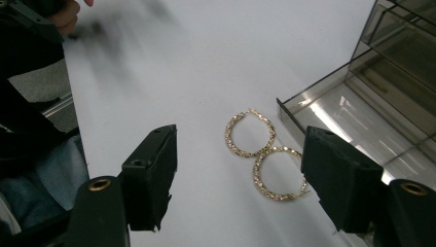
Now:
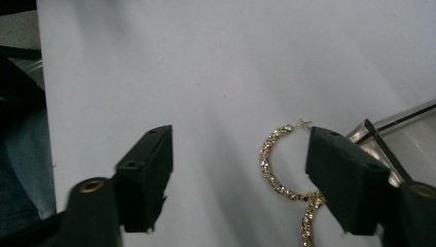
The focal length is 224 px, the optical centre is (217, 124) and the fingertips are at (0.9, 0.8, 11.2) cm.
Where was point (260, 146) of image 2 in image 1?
[224, 128]
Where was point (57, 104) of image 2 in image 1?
[86, 124]
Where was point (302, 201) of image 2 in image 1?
[253, 157]
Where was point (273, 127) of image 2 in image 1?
[231, 115]
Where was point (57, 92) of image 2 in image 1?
[85, 116]
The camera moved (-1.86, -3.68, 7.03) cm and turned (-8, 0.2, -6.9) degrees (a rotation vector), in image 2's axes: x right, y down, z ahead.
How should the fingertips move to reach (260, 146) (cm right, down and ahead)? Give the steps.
In image 1: (224, 128)
Lens distortion: small
Corrected for the turn = (224, 128) rotated by (8, -0.2, 6.9) degrees = (225, 97)
Parallax in y = 97 − 146 = -49 px
Pixels from centre = 97 − 124 = -27 px
Depth = (focal length × move down − pixels from centre × move ahead) ÷ parallax = (224 × (-3.68) − (-27) × 7.03) ÷ (-49) = (-824.32 − (-189.81)) ÷ (-49) = -634.51 ÷ (-49) = 12.9 cm
Right of the camera = (x − centre x) × depth ÷ focal length = (260 − 217) × 12.9 ÷ 224 = 2.5 cm
Down from the camera = (y − centre y) × depth ÷ focal length = (146 − 124) × 12.9 ÷ 224 = 1.3 cm
Offset = (right, down, depth) − fingertips = (2.5, 1.3, 12.9) − (0.9, 0.8, 11.2) = (1.6, 0.5, 1.7) cm
If I closed now, would that point be between the fingertips? maybe
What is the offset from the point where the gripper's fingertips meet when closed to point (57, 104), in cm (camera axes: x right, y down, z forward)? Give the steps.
In image 1: (86, 124)
Lens distortion: small
Corrected for the turn = (86, 124) rotated by (8, -0.2, 6.9) degrees = (86, 76)
Parallax in x = 86 − 57 = 29 px
Pixels from centre = 86 − 217 = -131 px
Depth = (focal length × move right − pixels from centre × move ahead) ÷ parallax = (224 × (-1.86) − (-131) × 7.03) ÷ 29 = (-416.64 − (-920.93)) ÷ 29 = 504.29 ÷ 29 = 17.4 cm
Right of the camera ≈ -12.6 cm
Down from the camera ≈ -1.6 cm
Offset = (right, down, depth) − fingertips = (-12.6, -1.6, 17.4) − (0.9, 0.8, 11.2) = (-13.5, -2.4, 6.2) cm
If I closed now, would that point be between the fingertips? no
